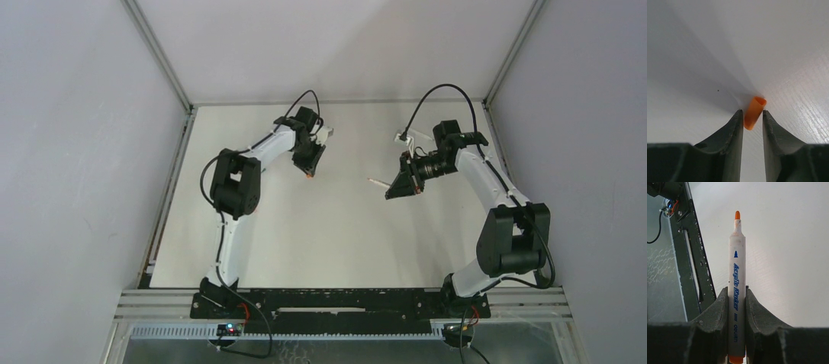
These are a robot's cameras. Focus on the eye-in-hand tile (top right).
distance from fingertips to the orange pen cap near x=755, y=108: 0.8cm
